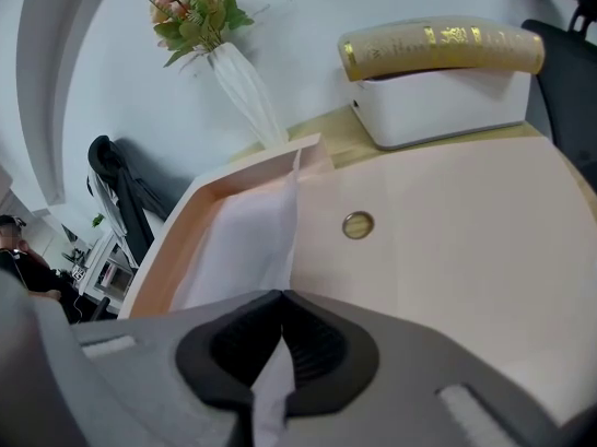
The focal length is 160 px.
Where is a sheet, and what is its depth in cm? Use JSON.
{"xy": [243, 240], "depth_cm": 20.0}
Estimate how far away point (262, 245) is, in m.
0.182
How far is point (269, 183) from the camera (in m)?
0.240
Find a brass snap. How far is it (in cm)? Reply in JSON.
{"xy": [358, 222], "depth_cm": 14.8}
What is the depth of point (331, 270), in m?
0.133
